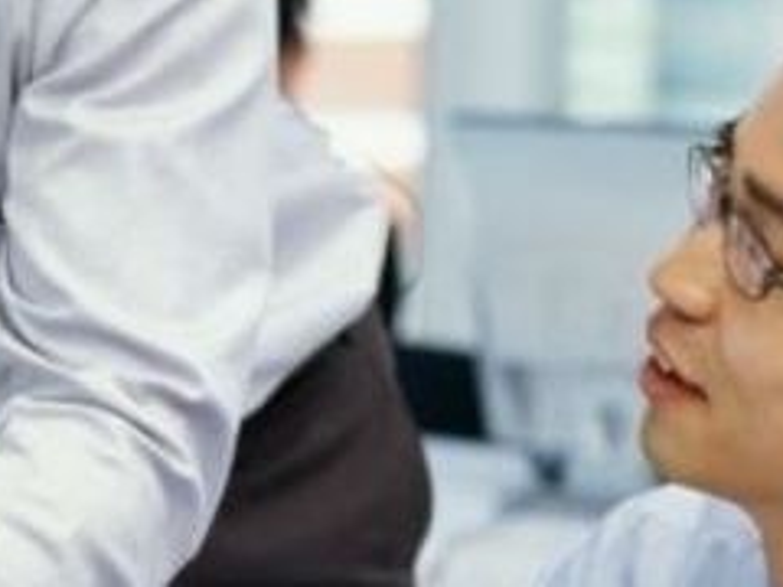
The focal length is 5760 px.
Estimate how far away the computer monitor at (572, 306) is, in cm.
445.8
